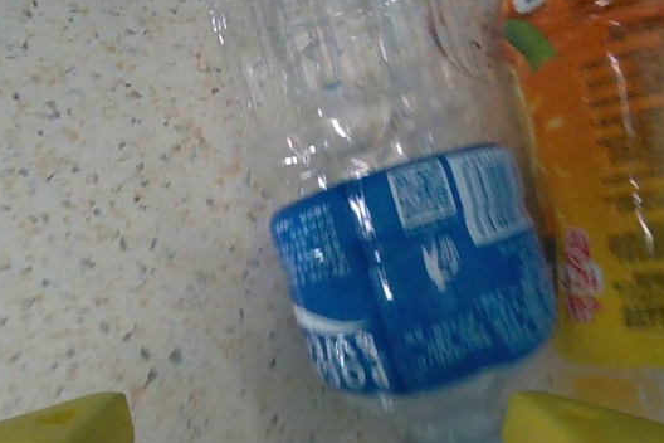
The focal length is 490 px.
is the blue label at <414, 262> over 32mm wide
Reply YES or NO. YES
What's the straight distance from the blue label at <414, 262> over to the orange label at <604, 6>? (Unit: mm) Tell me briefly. Straight-line distance, the blue label at <414, 262> to the orange label at <604, 6>: 87mm.
